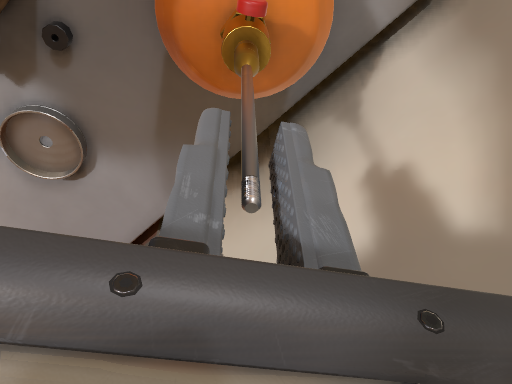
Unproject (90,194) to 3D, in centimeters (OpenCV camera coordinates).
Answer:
(-22.2, 0.3, 52.2)

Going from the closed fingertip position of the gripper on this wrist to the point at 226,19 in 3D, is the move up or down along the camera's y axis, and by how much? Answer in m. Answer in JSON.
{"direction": "up", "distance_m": 0.098}

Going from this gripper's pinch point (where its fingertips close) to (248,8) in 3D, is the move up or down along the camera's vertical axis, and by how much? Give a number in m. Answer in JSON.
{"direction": "up", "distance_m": 0.084}

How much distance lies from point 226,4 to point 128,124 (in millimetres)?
242

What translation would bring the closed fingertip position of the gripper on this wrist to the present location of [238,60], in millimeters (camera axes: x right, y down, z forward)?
(-7, -50, 58)

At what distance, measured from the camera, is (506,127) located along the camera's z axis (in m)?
0.250

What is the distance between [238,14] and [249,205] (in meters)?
0.174

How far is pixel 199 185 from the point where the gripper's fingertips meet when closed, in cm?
5.4

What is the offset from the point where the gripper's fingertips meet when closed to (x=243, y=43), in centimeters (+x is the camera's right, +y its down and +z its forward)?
(-0.5, -6.4, 7.2)

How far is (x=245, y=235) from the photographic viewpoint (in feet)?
1.315

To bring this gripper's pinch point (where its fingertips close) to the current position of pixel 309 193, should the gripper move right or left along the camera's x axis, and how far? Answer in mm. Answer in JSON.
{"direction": "right", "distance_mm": 17}

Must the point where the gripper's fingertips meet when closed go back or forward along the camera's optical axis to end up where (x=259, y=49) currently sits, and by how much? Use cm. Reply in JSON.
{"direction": "forward", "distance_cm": 8.0}

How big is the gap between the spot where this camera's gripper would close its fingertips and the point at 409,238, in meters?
0.152

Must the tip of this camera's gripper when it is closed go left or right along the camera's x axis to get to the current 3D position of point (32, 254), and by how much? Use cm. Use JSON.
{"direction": "left", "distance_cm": 3.2}

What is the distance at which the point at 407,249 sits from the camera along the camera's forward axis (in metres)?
0.249

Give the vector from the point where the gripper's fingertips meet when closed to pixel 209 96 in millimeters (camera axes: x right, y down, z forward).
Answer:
(-51, -88, 292)

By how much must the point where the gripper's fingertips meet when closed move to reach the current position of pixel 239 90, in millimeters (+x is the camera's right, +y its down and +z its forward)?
(-11, -60, 159)

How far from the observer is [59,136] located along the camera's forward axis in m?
0.465

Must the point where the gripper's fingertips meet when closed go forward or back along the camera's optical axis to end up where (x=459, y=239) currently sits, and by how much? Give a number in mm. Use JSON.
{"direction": "forward", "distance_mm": 76}

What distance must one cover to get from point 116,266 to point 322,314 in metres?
0.033
